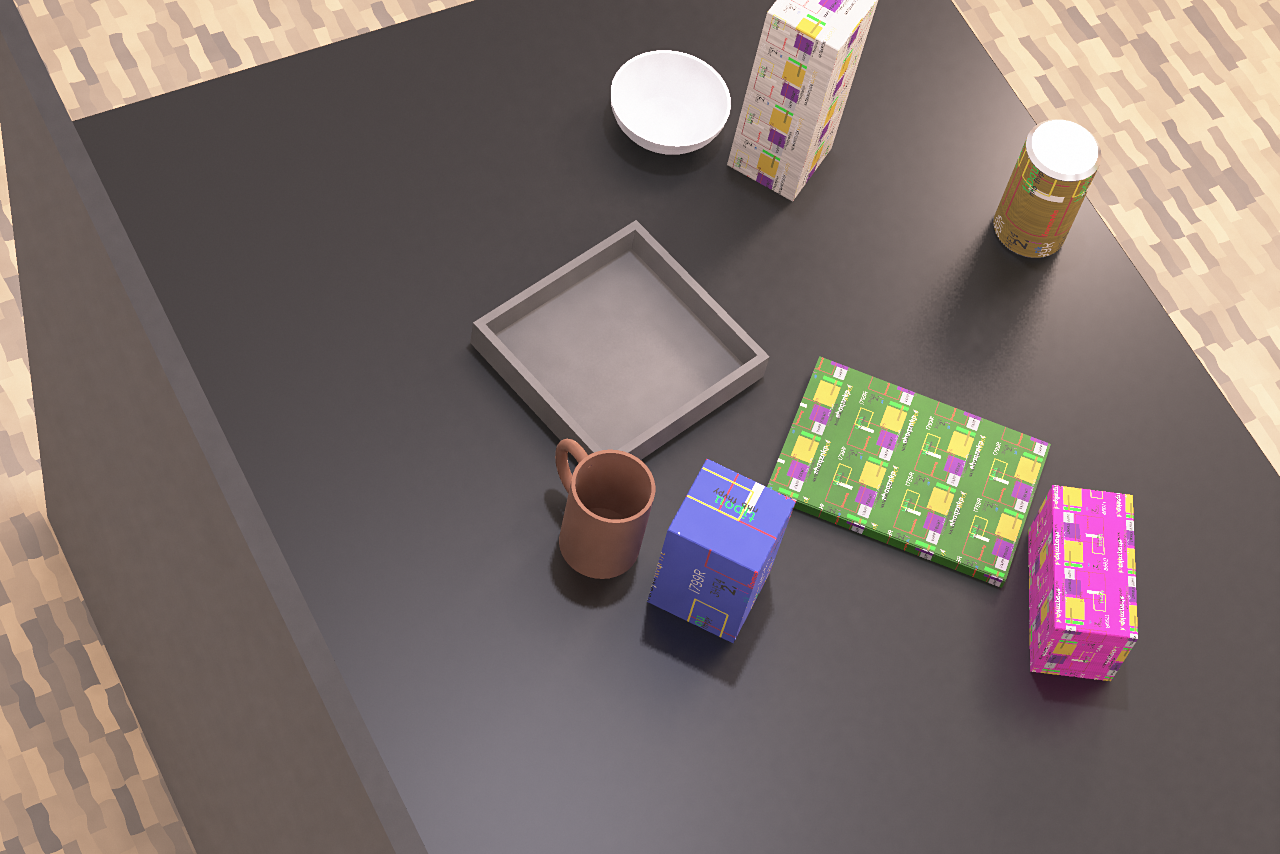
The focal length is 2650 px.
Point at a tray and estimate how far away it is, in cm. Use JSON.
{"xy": [619, 347], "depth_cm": 223.5}
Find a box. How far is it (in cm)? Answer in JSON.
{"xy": [1082, 583], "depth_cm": 208.7}
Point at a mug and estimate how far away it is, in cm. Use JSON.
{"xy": [605, 497], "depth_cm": 213.5}
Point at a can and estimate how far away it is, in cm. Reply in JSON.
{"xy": [1047, 188], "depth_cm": 225.7}
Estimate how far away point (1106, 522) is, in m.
2.12
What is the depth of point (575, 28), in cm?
241.4
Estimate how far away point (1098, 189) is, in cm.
326.7
